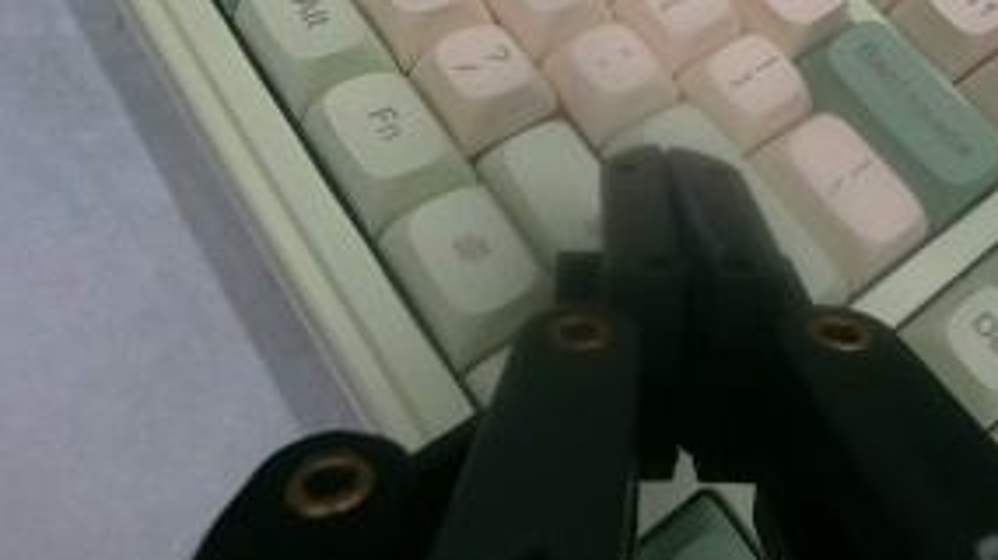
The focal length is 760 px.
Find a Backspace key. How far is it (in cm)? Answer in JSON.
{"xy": [905, 117], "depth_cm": 12.6}
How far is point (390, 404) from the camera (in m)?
0.10
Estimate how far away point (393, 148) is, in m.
0.11
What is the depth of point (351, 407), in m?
0.12
